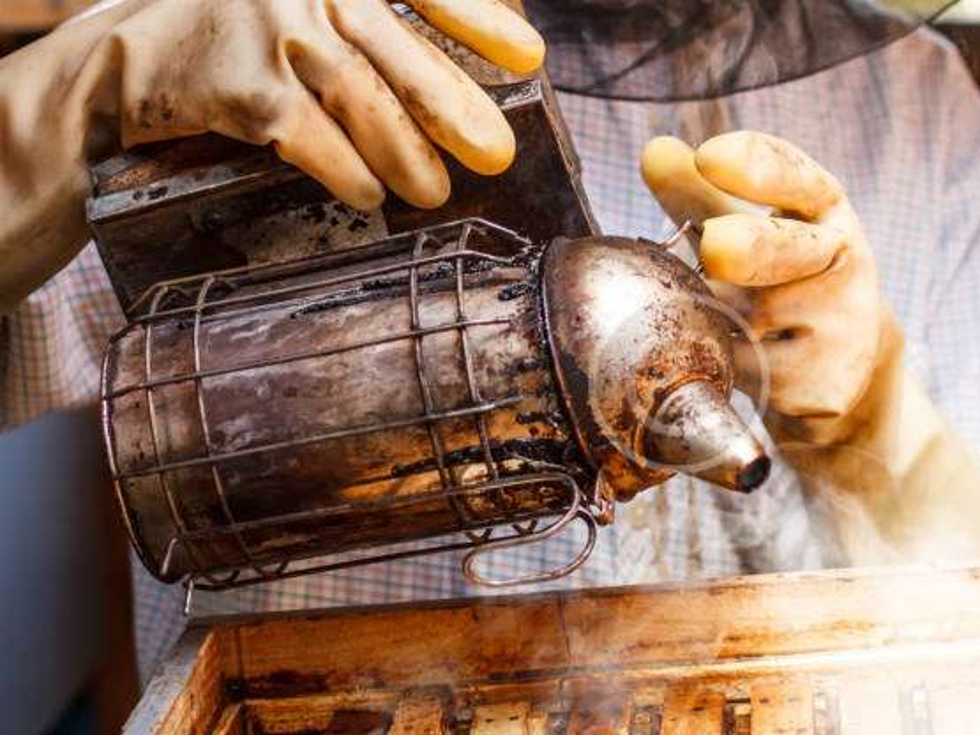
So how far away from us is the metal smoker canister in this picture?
63.0cm
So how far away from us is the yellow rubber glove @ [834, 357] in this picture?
78.9cm
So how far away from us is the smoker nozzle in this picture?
63.5cm
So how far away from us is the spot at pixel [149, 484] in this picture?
64.4cm
